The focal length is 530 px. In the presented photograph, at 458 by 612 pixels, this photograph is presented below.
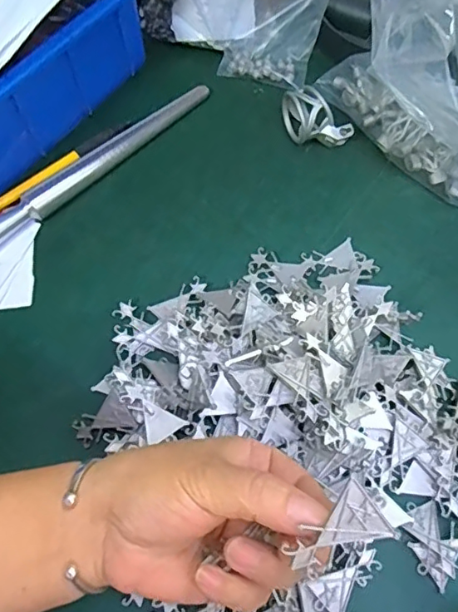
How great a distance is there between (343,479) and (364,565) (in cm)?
4.7

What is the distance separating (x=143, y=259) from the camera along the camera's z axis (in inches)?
15.83

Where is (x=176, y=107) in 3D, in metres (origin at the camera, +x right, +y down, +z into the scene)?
(-0.044, -0.169, 0.453)

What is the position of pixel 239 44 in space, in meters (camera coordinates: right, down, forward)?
(0.010, -0.234, 0.474)

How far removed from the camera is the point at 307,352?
335mm

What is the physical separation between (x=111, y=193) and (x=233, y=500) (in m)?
0.285

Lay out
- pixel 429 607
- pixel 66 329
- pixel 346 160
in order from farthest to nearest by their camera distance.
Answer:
pixel 346 160 → pixel 66 329 → pixel 429 607

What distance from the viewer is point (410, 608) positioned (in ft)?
0.993

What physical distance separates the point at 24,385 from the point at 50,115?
207 millimetres

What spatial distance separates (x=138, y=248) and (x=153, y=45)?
20.8 centimetres

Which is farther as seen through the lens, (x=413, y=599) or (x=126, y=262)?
(x=126, y=262)

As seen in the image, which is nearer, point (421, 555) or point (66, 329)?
point (421, 555)

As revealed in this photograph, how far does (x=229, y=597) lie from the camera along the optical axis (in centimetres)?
22.9

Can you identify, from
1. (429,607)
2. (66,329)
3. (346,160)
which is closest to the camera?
(429,607)

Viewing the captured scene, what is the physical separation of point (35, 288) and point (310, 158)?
24.1cm

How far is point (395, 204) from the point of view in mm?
417

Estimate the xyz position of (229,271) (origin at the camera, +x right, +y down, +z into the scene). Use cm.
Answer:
(0.1, -2.6, 39.3)

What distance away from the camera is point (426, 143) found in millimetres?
423

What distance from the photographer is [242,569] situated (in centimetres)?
22.5

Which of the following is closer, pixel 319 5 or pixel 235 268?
pixel 235 268

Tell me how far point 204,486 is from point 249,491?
20 mm

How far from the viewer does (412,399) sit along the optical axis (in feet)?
1.113

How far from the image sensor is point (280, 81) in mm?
468
